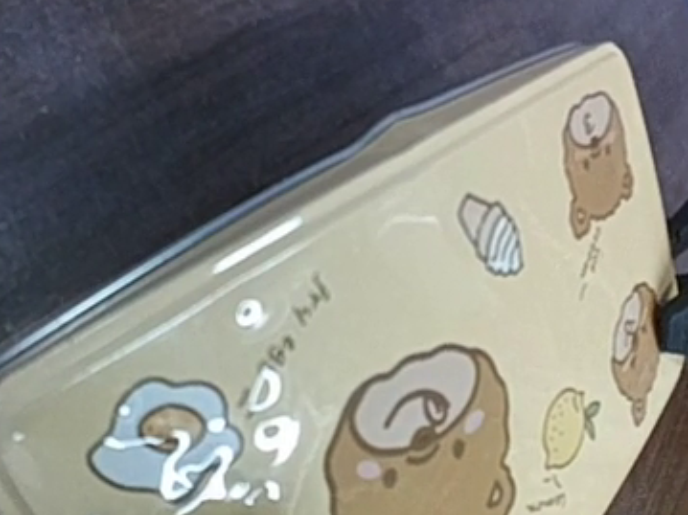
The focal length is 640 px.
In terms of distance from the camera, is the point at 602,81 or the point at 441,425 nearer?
the point at 441,425

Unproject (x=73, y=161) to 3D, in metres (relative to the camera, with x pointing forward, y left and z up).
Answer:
(0.134, 0.060, 0.021)

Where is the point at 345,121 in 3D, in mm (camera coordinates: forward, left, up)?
(184, -1, 39)

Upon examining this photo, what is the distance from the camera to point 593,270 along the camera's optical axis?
0.156m

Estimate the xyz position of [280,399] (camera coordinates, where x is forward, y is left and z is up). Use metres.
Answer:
(0.099, 0.010, -0.022)

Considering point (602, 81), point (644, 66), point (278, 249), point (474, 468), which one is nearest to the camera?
point (278, 249)

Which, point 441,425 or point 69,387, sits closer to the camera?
point 69,387

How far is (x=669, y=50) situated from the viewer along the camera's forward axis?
0.365 meters

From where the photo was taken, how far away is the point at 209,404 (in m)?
0.092

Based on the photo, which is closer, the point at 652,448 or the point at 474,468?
the point at 474,468

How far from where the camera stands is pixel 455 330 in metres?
0.123

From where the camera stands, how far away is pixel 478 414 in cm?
12.6

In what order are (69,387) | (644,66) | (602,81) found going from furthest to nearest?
(644,66)
(602,81)
(69,387)

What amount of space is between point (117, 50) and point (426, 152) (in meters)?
0.079

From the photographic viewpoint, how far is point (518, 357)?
13.5cm

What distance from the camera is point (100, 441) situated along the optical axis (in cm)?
8.2

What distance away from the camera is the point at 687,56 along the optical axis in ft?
1.272

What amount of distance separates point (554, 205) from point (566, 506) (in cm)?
7.3

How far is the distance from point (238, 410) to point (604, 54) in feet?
0.445

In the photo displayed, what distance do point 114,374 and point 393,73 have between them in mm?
146

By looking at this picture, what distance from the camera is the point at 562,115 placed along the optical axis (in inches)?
5.80

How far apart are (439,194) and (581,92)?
0.199ft
